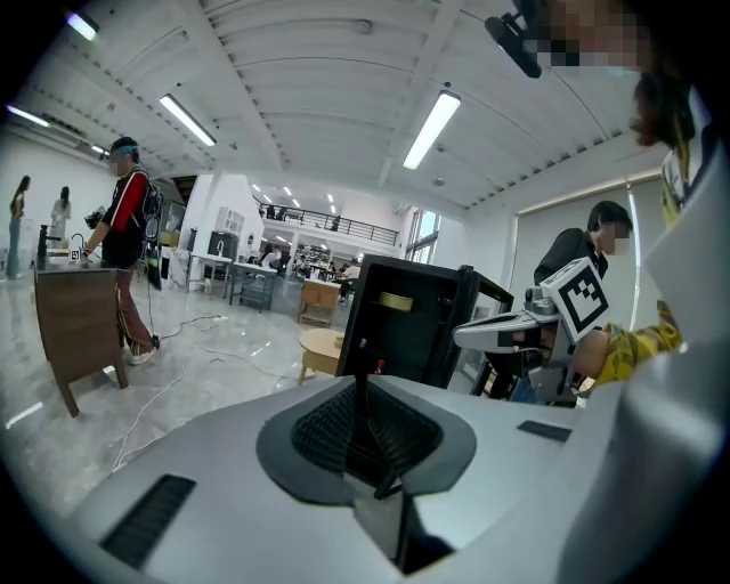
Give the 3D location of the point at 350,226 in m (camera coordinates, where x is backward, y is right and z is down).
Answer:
(-4.737, -0.357, -1.874)

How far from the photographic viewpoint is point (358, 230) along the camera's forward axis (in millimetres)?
4766

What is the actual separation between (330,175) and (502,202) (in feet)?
10.222

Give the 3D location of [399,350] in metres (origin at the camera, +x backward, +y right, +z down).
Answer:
(-0.736, 0.163, 0.263)

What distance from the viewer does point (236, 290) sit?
3.156m

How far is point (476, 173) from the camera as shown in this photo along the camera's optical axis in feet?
6.736

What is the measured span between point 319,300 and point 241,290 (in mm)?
1686

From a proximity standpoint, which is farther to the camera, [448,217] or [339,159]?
[448,217]

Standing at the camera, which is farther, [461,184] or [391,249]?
[391,249]

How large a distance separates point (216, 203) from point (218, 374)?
3.972 m

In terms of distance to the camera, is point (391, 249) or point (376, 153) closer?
point (376, 153)

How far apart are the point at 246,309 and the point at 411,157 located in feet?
11.314

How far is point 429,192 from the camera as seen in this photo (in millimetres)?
3007

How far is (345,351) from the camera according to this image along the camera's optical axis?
2.157ft

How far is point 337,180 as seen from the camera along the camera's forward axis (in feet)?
9.656

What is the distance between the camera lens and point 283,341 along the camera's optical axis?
200.4cm

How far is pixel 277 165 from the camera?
8.685 feet
